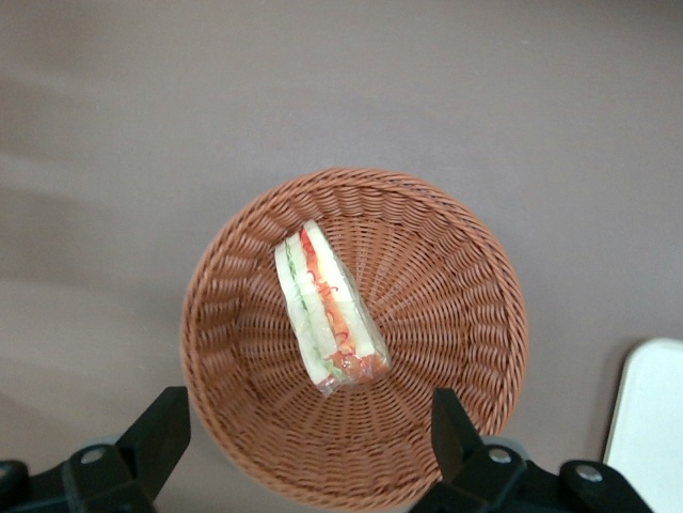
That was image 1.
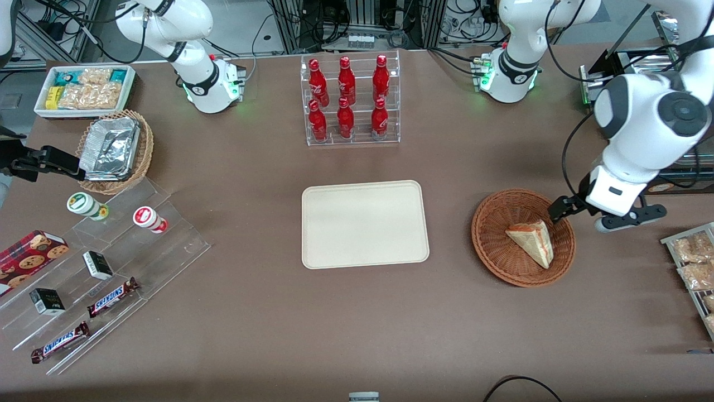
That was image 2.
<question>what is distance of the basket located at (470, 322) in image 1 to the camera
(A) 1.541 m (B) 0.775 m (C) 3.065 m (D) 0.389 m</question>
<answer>(D) 0.389 m</answer>
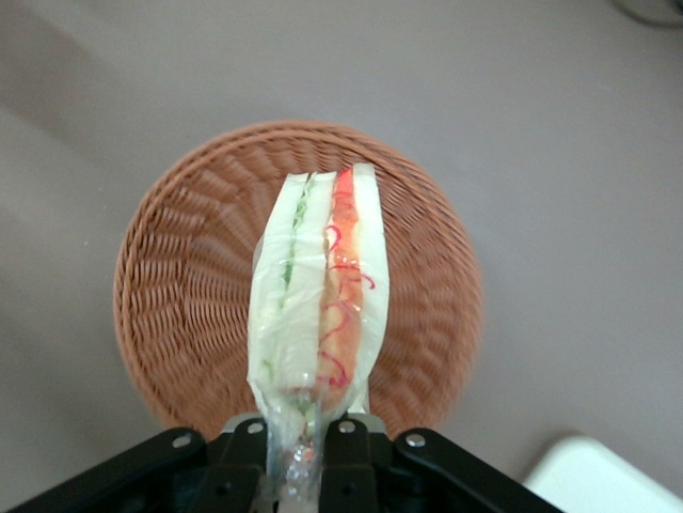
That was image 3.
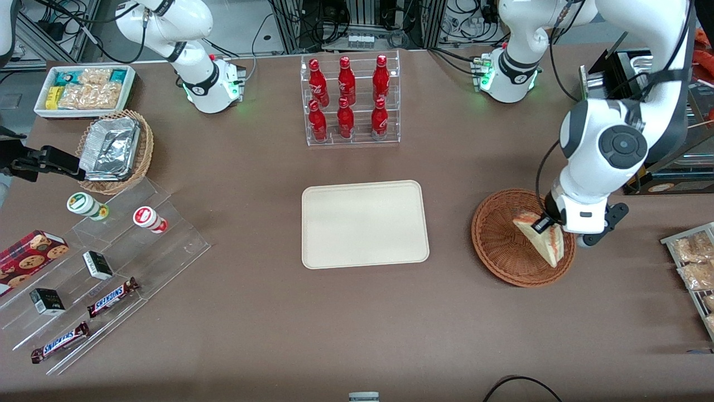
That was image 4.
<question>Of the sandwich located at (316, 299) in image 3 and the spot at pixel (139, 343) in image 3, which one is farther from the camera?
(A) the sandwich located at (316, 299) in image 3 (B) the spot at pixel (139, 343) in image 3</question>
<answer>(B) the spot at pixel (139, 343) in image 3</answer>
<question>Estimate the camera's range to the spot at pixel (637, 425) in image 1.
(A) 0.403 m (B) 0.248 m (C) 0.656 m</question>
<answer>(A) 0.403 m</answer>
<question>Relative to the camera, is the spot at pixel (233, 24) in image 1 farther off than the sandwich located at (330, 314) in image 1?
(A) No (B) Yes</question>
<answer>(B) Yes</answer>
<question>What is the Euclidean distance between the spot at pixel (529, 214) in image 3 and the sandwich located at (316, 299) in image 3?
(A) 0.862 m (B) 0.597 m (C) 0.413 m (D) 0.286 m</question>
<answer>(D) 0.286 m</answer>
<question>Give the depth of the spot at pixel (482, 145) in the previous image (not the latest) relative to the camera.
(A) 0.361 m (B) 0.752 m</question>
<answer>(A) 0.361 m</answer>
